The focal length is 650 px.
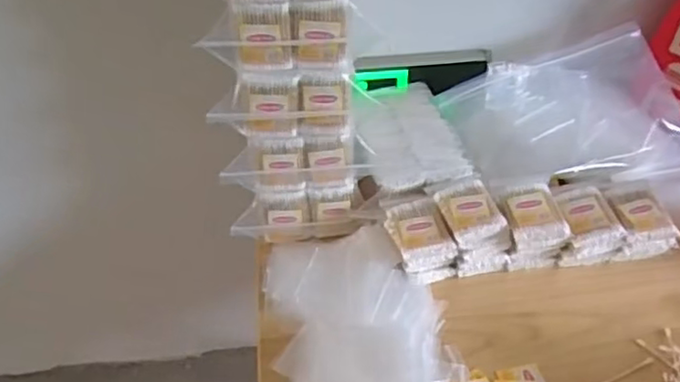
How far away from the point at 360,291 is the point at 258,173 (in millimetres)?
173

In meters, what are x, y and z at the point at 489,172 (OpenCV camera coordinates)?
(0.183, -0.023, 0.791)

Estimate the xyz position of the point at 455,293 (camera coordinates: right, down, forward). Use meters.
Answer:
(0.131, 0.117, 0.740)

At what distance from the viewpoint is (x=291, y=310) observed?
2.246 ft

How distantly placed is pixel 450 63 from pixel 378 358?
464 millimetres

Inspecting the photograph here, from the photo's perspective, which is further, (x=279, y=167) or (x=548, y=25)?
(x=548, y=25)

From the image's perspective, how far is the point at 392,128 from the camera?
32.51 inches

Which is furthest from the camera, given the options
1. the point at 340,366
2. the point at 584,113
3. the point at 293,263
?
the point at 584,113

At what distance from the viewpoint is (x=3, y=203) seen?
1.399m

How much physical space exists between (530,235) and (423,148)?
0.600ft

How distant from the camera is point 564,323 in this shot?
677mm

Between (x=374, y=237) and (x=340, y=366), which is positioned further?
(x=374, y=237)

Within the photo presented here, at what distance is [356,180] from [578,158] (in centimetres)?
26.7

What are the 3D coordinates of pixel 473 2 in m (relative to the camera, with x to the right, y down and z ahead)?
(0.179, -0.254, 0.867)

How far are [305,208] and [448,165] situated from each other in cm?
17.7

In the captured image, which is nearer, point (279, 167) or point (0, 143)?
point (279, 167)

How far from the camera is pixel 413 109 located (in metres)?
0.855

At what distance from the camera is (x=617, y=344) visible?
0.655 meters

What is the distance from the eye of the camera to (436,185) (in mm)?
734

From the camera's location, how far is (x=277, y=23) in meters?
0.632

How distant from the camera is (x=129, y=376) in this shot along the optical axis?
1196 millimetres

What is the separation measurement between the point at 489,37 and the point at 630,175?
0.854ft

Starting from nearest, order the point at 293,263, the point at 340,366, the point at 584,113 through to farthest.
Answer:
1. the point at 340,366
2. the point at 293,263
3. the point at 584,113
